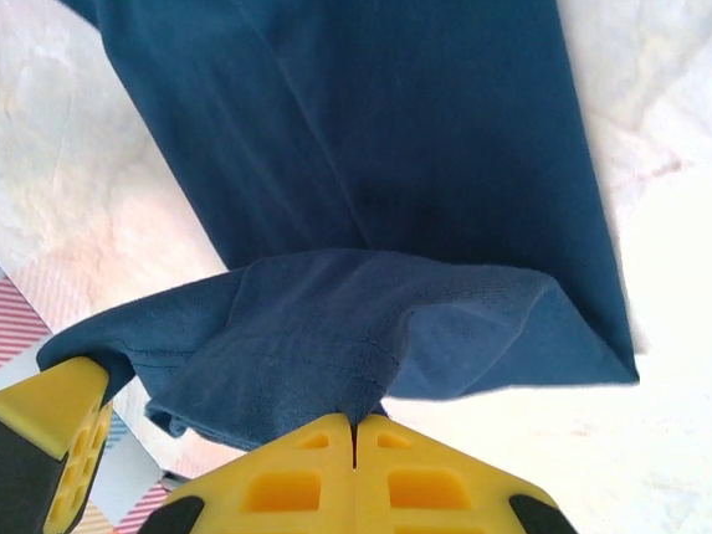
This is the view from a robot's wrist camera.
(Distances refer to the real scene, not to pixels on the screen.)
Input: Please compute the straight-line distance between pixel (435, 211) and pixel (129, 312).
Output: 12.7 cm
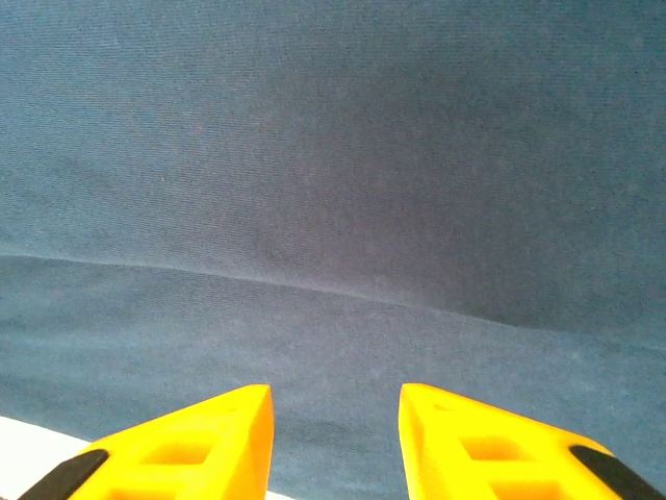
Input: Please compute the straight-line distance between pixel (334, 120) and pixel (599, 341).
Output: 9.8 cm
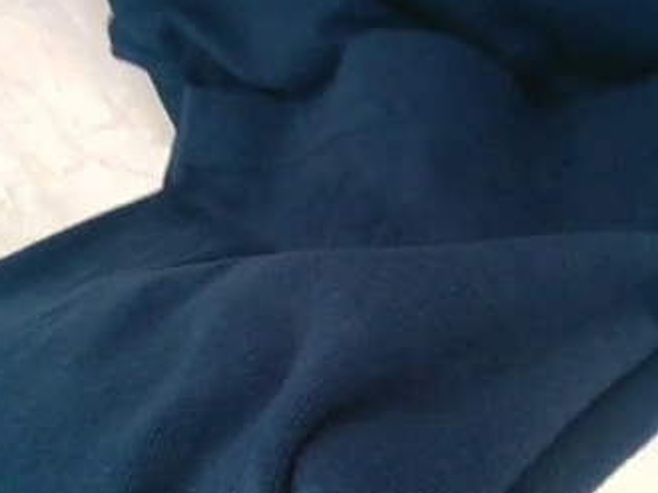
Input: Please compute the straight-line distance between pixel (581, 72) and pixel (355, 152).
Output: 5.9 cm
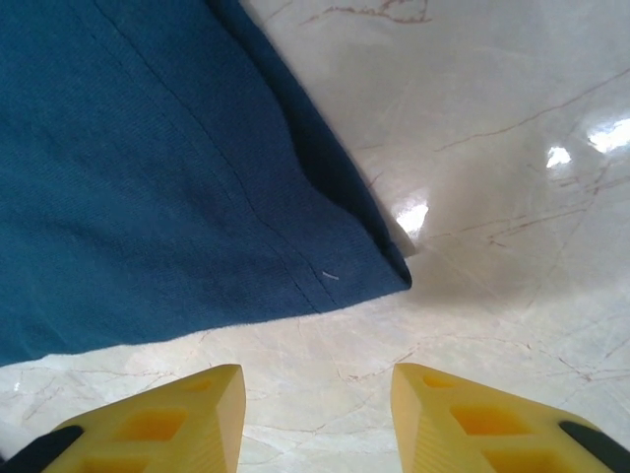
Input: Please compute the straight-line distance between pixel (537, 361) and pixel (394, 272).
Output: 4.9 cm
